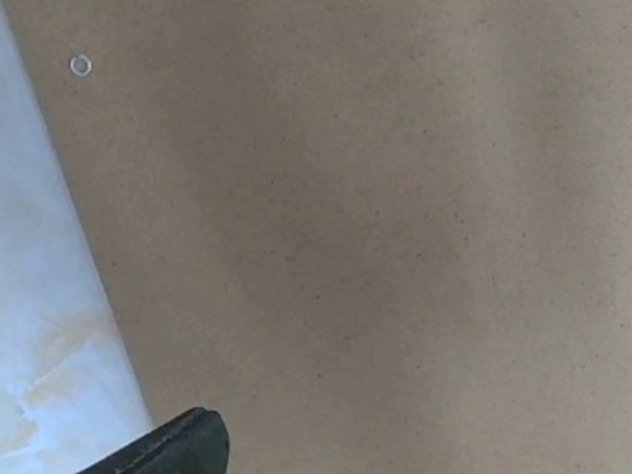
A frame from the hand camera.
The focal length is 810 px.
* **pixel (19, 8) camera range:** 0.200 metres.
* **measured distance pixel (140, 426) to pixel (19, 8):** 0.106 metres.
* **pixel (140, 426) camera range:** 0.223 metres.
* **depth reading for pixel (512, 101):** 0.193 metres.
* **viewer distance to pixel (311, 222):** 0.205 metres.
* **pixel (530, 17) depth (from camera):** 0.188 metres.
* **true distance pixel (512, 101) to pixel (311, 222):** 0.057 metres.
